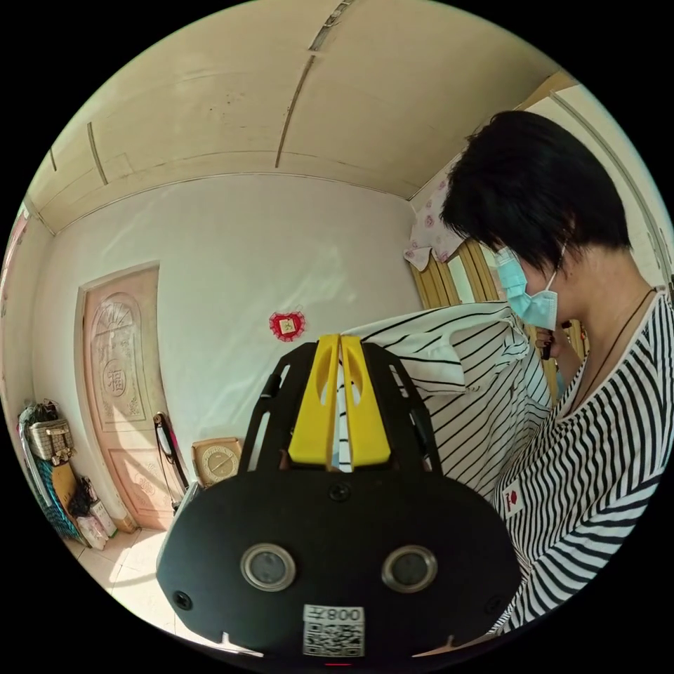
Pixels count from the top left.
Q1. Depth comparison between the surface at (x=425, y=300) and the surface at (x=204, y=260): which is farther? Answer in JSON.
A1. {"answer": "surface at (x=425, y=300)"}

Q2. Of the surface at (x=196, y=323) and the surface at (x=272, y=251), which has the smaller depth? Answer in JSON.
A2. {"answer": "surface at (x=196, y=323)"}

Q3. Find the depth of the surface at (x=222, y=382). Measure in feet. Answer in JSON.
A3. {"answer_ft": 5.5}

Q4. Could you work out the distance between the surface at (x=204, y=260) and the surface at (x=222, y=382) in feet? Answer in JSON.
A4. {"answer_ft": 4.0}

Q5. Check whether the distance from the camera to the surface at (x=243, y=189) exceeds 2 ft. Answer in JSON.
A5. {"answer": true}

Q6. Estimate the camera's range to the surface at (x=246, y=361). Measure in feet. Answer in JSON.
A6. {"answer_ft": 5.9}

